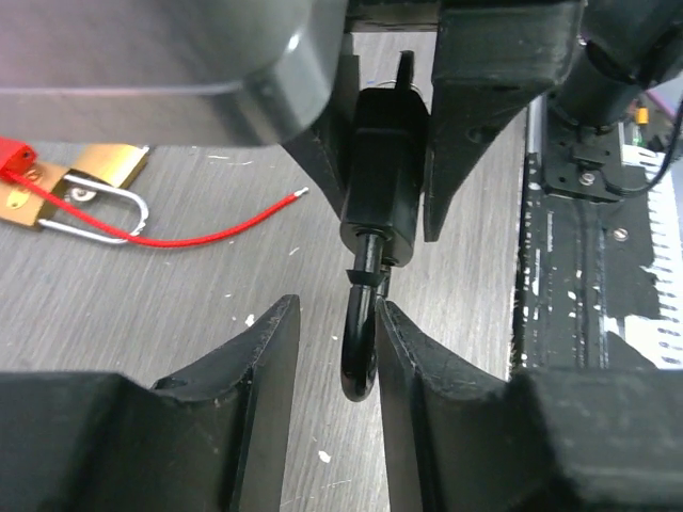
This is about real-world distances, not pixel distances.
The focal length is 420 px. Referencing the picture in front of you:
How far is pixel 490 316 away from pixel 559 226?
0.107m

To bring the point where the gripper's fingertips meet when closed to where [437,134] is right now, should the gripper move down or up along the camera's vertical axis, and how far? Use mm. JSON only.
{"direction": "up", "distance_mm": 50}

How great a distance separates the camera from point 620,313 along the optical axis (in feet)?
1.049

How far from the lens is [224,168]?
36.3cm

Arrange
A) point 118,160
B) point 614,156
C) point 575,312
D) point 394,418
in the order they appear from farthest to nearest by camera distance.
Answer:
point 614,156
point 118,160
point 575,312
point 394,418

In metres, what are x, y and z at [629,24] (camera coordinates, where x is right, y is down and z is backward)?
(0.199, -0.162, -0.286)

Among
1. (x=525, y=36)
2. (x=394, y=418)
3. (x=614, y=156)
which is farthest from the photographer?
(x=614, y=156)

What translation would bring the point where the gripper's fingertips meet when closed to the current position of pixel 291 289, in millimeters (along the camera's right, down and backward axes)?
(-36, 7, -170)

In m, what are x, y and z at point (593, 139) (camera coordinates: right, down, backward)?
(0.232, -0.109, -0.381)

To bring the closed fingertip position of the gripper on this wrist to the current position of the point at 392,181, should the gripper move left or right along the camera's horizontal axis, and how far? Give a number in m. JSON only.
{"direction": "right", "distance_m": 0.019}

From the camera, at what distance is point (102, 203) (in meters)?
0.344

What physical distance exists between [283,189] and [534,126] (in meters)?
0.245

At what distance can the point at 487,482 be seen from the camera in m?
0.044

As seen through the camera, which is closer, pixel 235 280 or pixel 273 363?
pixel 273 363

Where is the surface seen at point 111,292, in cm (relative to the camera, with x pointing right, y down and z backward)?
(-17.3, 2.6, -31.3)

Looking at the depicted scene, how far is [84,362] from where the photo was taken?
0.955ft

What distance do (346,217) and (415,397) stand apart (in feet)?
0.258

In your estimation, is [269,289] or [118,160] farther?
[118,160]

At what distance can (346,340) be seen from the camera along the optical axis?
0.132 metres

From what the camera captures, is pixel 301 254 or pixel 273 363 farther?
pixel 301 254

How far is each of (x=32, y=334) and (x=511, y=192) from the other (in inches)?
15.52

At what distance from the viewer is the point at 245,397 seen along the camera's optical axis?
0.213 feet

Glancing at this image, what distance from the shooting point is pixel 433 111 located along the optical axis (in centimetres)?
10.1

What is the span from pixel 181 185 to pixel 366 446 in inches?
9.98

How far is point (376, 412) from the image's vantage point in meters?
0.286

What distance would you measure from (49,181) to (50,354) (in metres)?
0.139

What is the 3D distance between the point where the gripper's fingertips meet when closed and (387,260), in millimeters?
26
